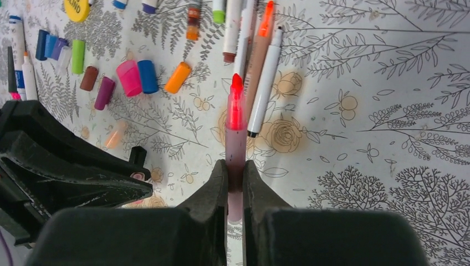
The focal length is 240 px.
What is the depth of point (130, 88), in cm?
24.9
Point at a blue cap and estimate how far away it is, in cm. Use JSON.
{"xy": [146, 66], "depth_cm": 23.7}
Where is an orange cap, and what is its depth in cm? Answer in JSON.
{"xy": [180, 75], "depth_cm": 22.0}
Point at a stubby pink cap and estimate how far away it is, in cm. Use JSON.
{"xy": [106, 88], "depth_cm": 27.4}
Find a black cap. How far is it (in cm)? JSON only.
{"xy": [12, 77], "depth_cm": 38.0}
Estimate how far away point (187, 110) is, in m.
0.23
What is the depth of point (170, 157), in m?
0.25
